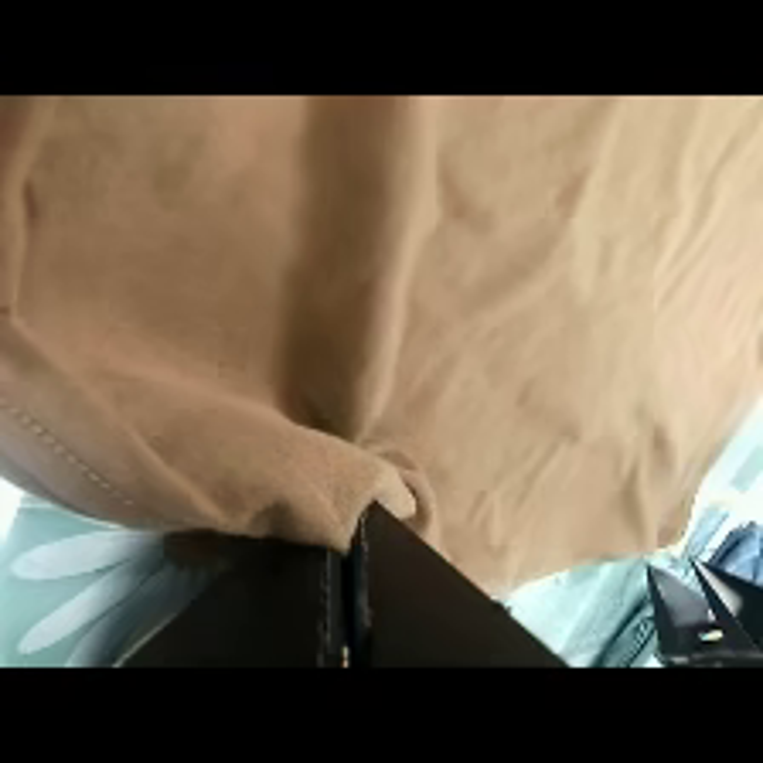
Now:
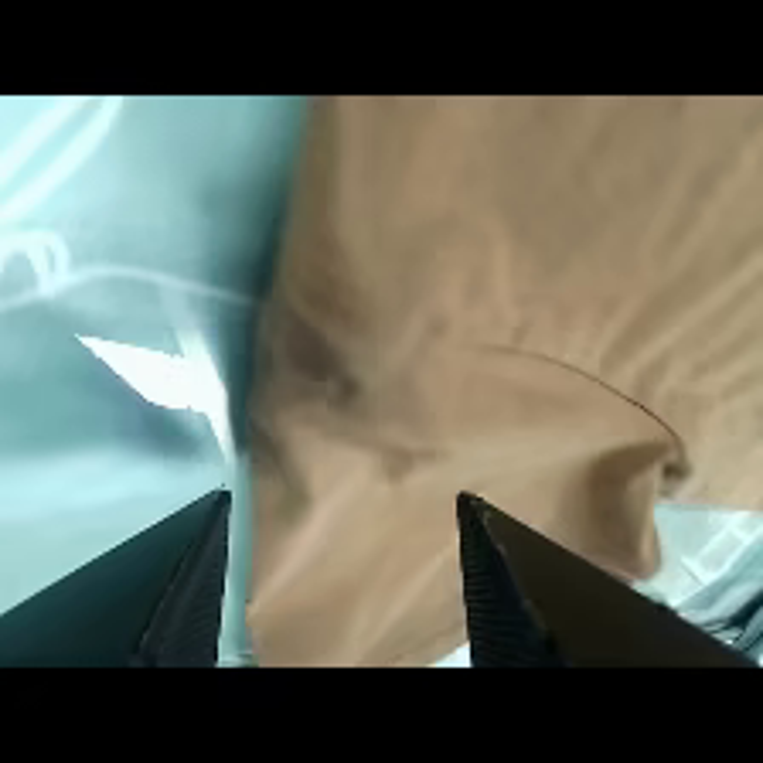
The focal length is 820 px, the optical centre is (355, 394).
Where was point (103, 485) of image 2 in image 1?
out of view
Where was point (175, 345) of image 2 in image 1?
out of view
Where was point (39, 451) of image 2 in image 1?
out of view
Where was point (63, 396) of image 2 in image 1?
out of view
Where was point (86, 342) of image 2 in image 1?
out of view
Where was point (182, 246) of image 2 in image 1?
out of view
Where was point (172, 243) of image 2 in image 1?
out of view
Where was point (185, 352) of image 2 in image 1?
out of view
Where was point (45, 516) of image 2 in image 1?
out of view
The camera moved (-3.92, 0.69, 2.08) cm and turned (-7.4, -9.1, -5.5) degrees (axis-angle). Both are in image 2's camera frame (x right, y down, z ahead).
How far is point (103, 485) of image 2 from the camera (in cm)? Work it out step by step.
Same point in image 1: out of view, so can't triangulate
Depth by eye ≈ 16.2 cm
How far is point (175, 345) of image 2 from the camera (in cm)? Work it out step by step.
Same point in image 1: out of view, so can't triangulate
Depth by eye ≈ 14.8 cm
